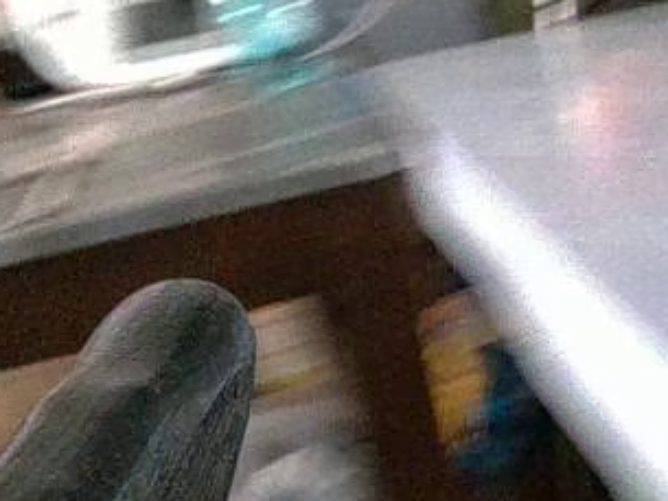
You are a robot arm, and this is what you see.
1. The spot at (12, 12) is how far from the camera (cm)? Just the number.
115
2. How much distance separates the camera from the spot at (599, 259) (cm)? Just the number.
33
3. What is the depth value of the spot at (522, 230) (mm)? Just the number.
377
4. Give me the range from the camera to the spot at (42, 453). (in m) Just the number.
0.07
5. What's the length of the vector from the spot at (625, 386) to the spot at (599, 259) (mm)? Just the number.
74
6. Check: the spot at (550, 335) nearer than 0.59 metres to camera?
yep
